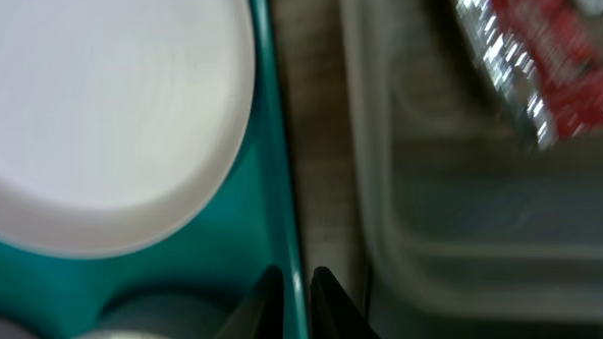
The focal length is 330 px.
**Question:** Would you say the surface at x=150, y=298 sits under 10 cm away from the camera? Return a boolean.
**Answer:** False

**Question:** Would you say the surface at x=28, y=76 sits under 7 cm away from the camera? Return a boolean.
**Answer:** False

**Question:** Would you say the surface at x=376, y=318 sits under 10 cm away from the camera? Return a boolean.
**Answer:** False

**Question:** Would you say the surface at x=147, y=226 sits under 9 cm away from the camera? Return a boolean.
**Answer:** False

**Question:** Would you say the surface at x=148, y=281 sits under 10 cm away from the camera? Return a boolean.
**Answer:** False

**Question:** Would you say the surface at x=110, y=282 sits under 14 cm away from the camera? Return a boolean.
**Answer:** False

